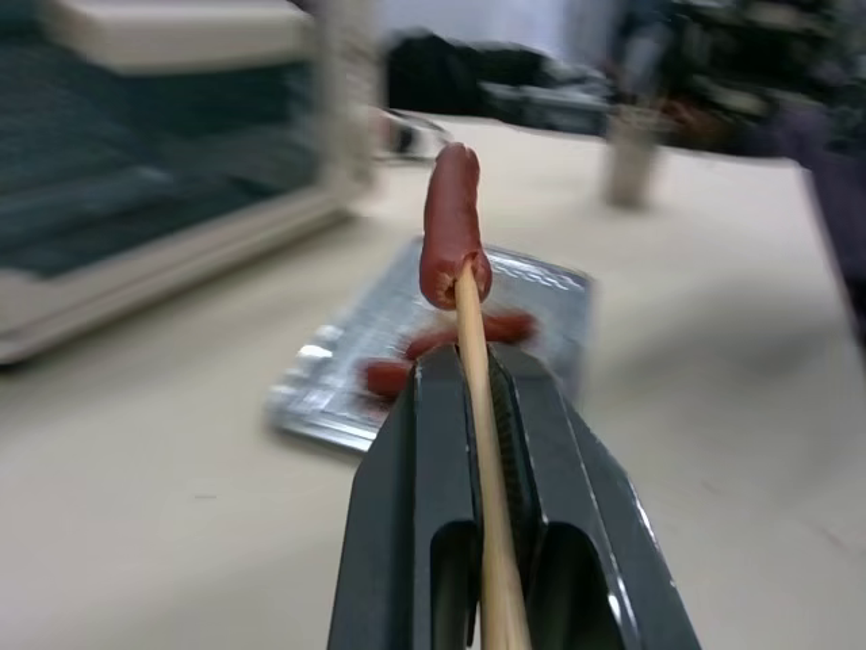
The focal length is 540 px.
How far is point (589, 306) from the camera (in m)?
0.343
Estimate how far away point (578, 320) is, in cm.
32.9
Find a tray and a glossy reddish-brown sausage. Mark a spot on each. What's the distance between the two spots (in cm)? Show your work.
Tray: pixel (320, 400), depth ≈ 25.8 cm
Glossy reddish-brown sausage: pixel (386, 375), depth ≈ 25.8 cm
Gap in the image plane ≈ 3.4 cm
Depth gap = 25.8 − 25.8 = 0.0 cm
Straight-line distance = √(gap in the image plane² + depth gap²) = √(3.4² + 0.0²) = 3.4 cm
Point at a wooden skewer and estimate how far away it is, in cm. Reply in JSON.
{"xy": [504, 612], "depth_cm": 6.1}
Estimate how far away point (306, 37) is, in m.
0.347
